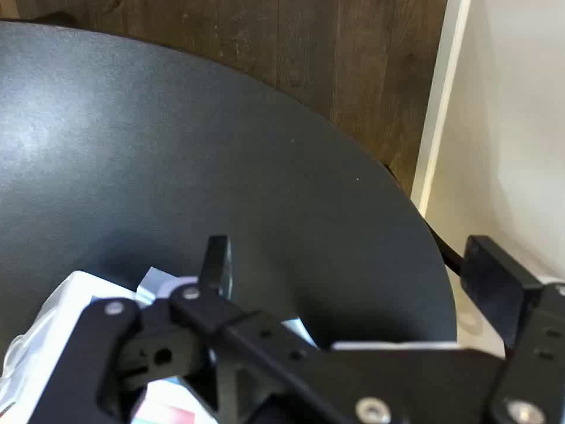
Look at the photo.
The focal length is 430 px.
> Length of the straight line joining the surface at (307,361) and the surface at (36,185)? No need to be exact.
about 0.42 meters
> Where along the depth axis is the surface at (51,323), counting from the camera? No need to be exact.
about 0.41 meters
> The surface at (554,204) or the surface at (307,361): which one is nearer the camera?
the surface at (307,361)
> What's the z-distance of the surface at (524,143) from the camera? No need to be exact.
about 0.81 meters
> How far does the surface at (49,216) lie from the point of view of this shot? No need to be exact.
about 0.43 meters
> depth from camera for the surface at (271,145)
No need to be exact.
about 0.43 meters
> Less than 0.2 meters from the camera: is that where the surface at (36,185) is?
no
